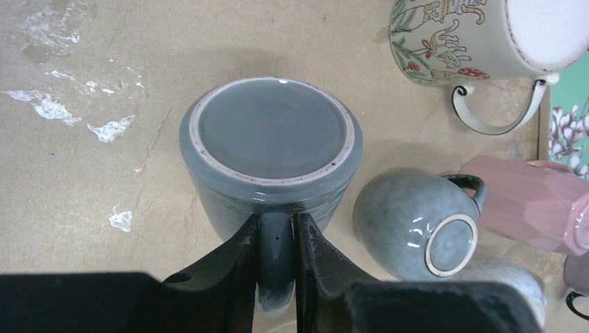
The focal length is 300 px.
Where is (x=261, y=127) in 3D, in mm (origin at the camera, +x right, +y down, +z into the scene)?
(-21, -23, 166)

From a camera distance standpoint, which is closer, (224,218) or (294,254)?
(294,254)

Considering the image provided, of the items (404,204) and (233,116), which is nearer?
(233,116)

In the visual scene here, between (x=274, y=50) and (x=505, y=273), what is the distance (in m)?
0.312

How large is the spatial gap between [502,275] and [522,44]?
0.739 ft

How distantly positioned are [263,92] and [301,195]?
0.075 m

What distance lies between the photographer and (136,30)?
20.9cm

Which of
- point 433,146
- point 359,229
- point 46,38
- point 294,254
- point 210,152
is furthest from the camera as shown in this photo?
point 433,146

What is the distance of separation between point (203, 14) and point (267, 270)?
0.193m

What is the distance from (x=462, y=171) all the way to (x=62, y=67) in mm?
376

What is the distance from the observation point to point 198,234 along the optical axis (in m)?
0.252

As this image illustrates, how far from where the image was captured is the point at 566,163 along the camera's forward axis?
394 millimetres

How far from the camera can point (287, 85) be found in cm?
18.9

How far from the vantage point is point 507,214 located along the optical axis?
0.925 feet

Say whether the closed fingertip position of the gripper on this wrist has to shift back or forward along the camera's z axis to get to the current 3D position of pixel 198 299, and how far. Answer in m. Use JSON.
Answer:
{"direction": "back", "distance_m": 0.095}

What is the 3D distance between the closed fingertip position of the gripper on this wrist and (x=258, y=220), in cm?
1.8

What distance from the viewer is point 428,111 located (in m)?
0.308

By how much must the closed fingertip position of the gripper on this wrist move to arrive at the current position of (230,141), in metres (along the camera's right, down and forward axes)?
(-0.028, -0.040, 0.008)

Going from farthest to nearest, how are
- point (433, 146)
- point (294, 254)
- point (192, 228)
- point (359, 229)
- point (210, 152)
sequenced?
1. point (433, 146)
2. point (359, 229)
3. point (192, 228)
4. point (210, 152)
5. point (294, 254)

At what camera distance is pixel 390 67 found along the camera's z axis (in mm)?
282

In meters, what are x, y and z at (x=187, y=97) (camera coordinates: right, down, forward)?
(-0.085, -0.055, 0.228)

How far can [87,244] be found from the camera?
0.738 feet

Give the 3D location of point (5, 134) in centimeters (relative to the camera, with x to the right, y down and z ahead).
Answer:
(-19.4, -2.3, 19.6)

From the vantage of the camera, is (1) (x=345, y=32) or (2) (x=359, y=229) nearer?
(1) (x=345, y=32)

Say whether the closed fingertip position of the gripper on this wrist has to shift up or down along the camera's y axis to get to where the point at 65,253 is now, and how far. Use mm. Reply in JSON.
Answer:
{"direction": "down", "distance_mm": 38}

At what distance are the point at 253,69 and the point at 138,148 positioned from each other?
108 millimetres

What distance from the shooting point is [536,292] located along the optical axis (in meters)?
0.295
